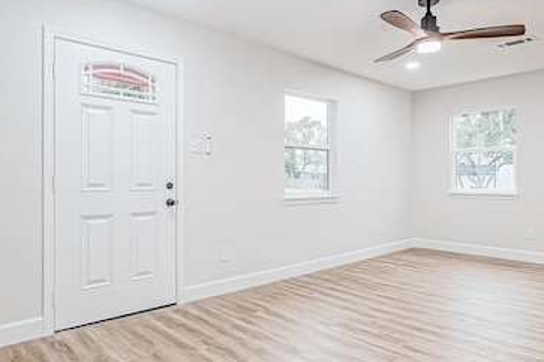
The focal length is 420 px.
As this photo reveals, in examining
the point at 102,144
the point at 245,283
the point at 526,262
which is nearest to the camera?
the point at 102,144

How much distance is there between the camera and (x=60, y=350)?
2.90m

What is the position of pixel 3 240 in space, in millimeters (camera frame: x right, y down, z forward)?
(-1809, 391, 2965)

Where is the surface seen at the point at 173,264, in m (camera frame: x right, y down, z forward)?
(-0.87, 0.73, 3.82)

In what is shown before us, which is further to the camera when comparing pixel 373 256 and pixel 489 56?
pixel 373 256

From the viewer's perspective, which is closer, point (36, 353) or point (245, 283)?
point (36, 353)

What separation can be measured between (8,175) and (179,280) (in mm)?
1610

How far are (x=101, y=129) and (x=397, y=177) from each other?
4.53m

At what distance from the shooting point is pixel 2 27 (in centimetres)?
293

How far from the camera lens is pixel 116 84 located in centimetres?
346

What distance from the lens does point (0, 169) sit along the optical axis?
2938mm

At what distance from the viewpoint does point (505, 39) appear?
4091mm

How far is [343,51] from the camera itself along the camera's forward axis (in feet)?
15.2

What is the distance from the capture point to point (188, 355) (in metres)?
2.79

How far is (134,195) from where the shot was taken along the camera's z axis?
11.7 feet

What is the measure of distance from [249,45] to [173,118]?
1.24m

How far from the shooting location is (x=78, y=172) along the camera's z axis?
10.8 ft

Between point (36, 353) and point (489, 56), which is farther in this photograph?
point (489, 56)

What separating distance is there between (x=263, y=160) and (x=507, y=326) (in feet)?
8.90

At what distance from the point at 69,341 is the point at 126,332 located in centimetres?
37

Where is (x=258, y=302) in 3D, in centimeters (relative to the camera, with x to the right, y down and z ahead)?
(-11, 111, 389)

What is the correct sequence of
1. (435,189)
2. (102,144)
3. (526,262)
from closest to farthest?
(102,144)
(526,262)
(435,189)

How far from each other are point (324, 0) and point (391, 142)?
11.3ft
